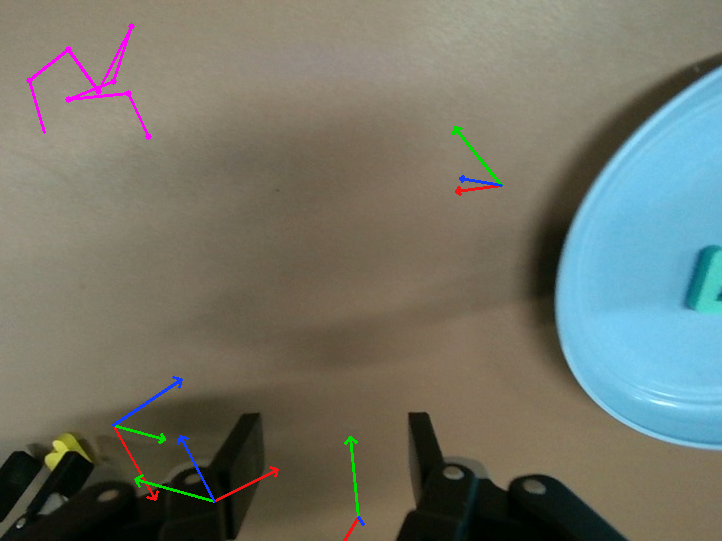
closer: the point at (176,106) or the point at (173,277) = the point at (176,106)
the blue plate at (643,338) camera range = 0.23 metres
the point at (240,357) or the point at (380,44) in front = the point at (380,44)
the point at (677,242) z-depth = 0.21 metres
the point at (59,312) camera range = 0.25 metres
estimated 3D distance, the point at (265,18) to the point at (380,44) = 0.05 metres
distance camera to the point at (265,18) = 0.18 metres
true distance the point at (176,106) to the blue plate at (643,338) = 0.26 metres
